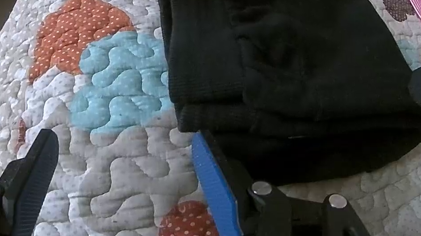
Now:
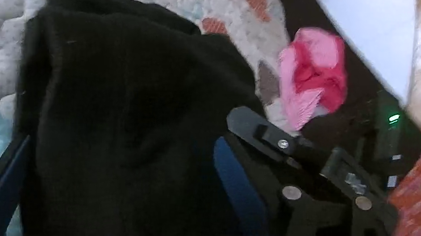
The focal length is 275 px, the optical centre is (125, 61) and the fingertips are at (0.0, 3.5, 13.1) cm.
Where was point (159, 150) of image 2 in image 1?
[260, 13]
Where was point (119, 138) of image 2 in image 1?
[226, 4]
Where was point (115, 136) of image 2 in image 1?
[223, 4]
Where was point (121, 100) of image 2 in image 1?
out of view
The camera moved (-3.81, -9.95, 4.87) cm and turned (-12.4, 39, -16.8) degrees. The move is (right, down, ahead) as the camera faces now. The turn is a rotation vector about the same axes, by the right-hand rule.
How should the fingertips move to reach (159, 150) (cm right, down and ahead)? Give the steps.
Match in image 1: (260, 13)
Lens distortion: large, but it has little effect on this depth
Corrected for the turn = (260, 13) rotated by (12.4, -39, 16.8) degrees = (82, -32)
Shift in y = -32 - 150 = -182 px
Pixels from centre = -32 - 61 = -93 px
Depth = (focal length * move down - pixels from centre * move ahead) / shift = (275 * (-9.95) - (-93) * 4.87) / (-182) = (-2736.25 - (-452.91)) / (-182) = -2283.34 / (-182) = 12.5 cm
Right of the camera: about 1.6 cm
Down from the camera: about 4.3 cm
From the fingertips = (right, down, depth) - fingertips = (1.6, 4.3, 12.5) - (0.0, 3.5, 13.1) = (1.6, 0.8, -0.6) cm
Between the fingers? yes
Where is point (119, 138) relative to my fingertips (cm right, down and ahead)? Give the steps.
Match in image 1: (226, 4)
Lens distortion: small
Corrected for the turn = (226, 4) rotated by (12.4, -39, 16.8) degrees = (56, -56)
Shift in y = -56 - 138 = -194 px
Pixels from centre = -56 - 61 = -117 px
Depth = (focal length * move down - pixels from centre * move ahead) / shift = (275 * (-9.95) - (-117) * 4.87) / (-194) = (-2736.25 - (-569.79)) / (-194) = -2166.46 / (-194) = 11.2 cm
Right of the camera = (x - centre x) * depth / focal length = (119 - 125) * 11.2 / 275 = -0.2 cm
Down from the camera = (y - centre y) * depth / focal length = (138 - 61) * 11.2 / 275 = 3.1 cm
From the fingertips = (right, down, depth) - fingertips = (-0.2, 3.1, 11.2) - (0.0, 3.5, 13.1) = (-0.2, -0.4, -1.9) cm
Between the fingers? yes
